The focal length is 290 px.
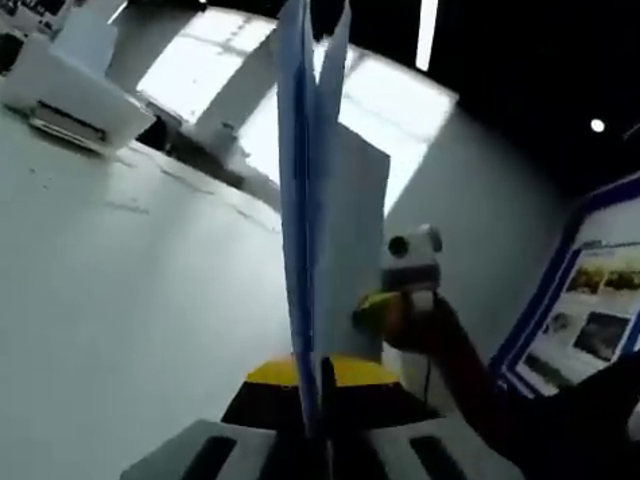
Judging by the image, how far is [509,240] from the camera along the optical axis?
212.2 centimetres

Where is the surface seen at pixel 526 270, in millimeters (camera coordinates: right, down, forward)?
(1835, 299, 2038)

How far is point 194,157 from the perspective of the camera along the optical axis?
2273 mm

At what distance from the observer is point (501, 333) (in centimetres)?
203.2

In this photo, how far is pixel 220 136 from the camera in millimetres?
2261

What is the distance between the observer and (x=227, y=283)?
452 mm

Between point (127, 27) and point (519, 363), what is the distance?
8.044 meters

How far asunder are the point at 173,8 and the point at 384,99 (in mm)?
4468

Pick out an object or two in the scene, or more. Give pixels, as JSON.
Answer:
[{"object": "white table", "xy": [49, 304]}, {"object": "white printer", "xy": [76, 95]}]

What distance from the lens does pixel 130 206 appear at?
1.388 feet

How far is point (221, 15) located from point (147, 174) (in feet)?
13.586

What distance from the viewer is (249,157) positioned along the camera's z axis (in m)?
2.562

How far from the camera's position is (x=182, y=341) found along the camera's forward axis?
248mm

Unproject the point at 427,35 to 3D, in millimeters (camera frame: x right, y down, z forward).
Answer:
(854, -1569, 1672)

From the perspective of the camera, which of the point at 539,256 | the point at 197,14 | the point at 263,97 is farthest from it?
the point at 197,14

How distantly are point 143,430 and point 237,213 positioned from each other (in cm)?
98.1

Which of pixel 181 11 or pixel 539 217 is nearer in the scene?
pixel 539 217

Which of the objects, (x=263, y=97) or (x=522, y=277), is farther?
(x=263, y=97)
